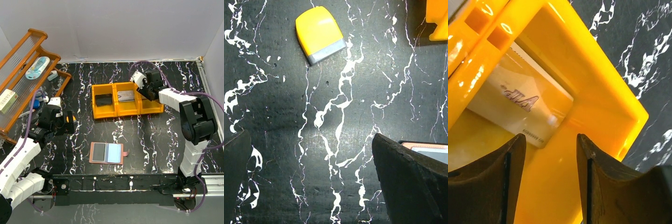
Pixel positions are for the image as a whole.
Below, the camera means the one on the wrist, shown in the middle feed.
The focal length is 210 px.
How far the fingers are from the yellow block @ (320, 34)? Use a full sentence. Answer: The distance separating the yellow block @ (320, 34) from the fingertips is 12 centimeters.
